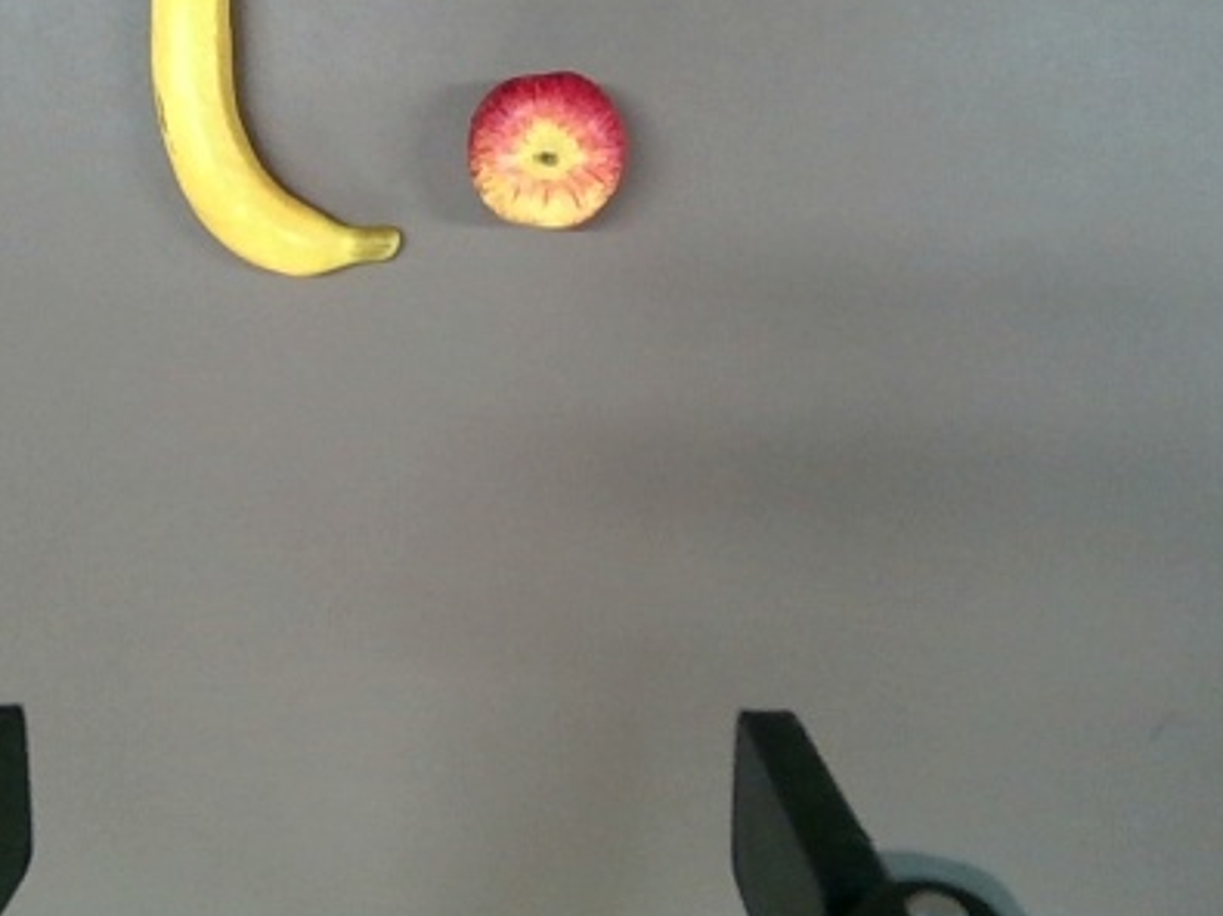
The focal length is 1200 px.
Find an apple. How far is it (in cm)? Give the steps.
Position in the image: (546, 137)
Endpoints: (469, 150), (623, 150)
Size in the image = 623 - 469 = 154 px
Physical size ≈ 7.1 cm
Distance from the camera = focal length · physical size / size in the image = 1200 · 7.1 / 154 = 55.3 cm
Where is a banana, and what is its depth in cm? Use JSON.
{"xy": [277, 230], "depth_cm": 58.7}
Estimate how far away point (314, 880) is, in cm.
68.4
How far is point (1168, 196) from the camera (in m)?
0.600
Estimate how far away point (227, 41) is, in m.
0.583
